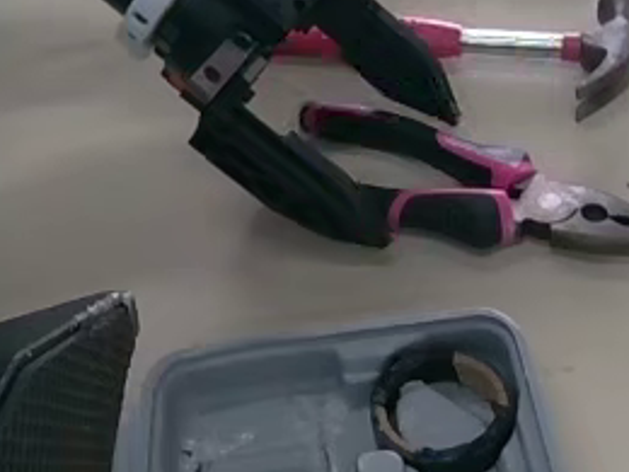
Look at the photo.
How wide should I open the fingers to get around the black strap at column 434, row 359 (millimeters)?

44 millimeters

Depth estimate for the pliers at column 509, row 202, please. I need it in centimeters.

35 centimeters

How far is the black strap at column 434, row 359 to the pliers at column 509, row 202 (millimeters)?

75 millimeters

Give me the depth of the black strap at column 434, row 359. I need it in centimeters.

30 centimeters

